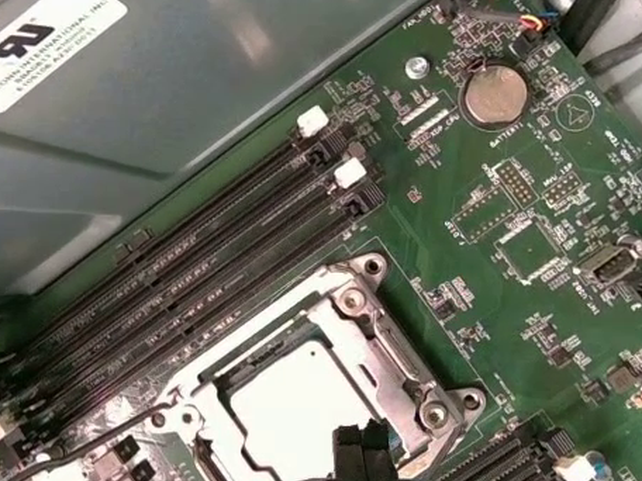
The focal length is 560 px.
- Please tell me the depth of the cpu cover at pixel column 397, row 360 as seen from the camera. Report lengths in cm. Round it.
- Roughly 19 cm.
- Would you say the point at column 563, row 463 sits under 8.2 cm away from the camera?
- No
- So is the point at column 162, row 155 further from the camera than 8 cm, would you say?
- Yes
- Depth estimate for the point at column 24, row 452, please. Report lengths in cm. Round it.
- It's 19 cm away.
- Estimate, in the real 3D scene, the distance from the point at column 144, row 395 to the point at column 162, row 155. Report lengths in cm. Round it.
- ~9 cm
